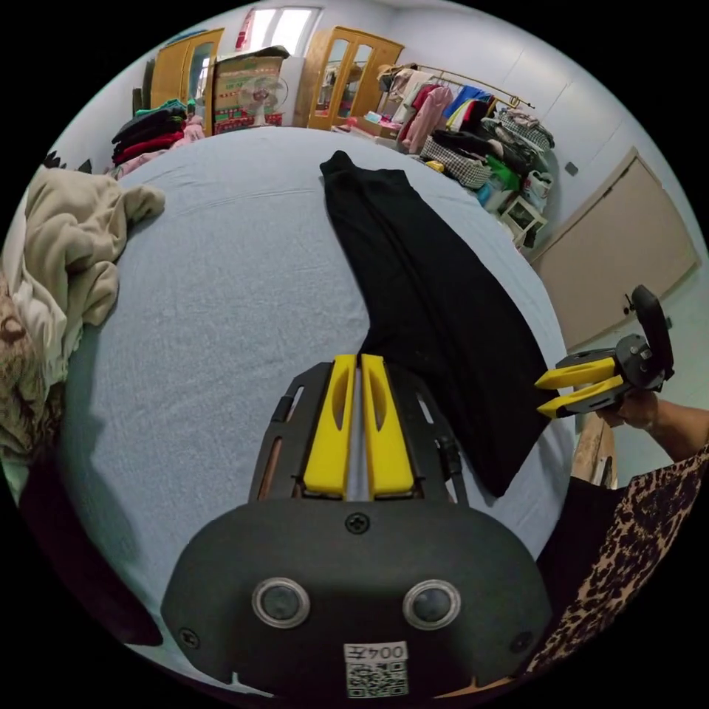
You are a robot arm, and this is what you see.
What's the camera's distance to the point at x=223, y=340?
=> About 0.16 metres.
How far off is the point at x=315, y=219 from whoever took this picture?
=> It's roughly 0.24 metres from the lens.
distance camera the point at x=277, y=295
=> 0.19 metres.
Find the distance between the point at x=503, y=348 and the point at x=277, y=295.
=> Estimated: 0.26 metres.
